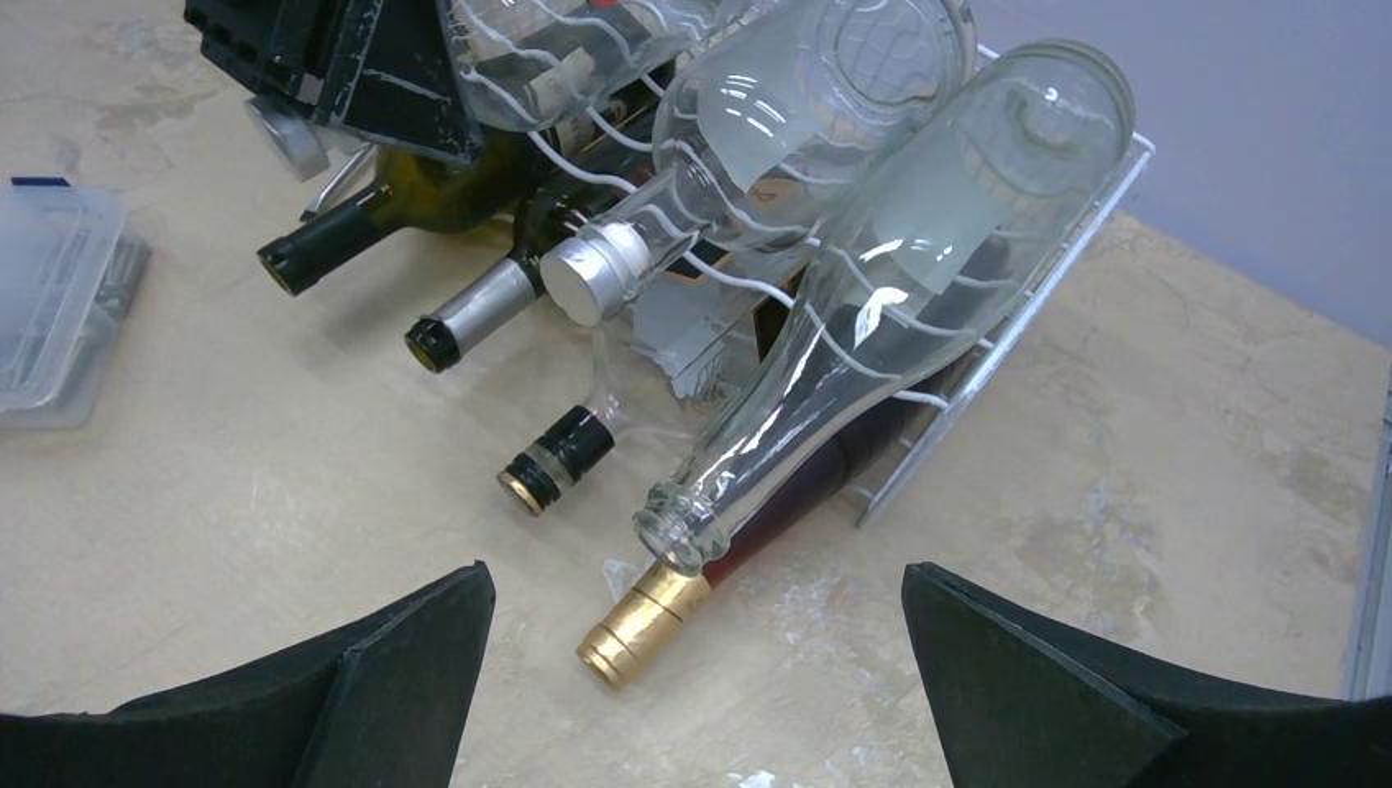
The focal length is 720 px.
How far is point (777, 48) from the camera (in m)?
0.305
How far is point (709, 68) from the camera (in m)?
0.309
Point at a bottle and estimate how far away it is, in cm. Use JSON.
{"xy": [1002, 173], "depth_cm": 29.8}
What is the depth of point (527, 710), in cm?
33.7
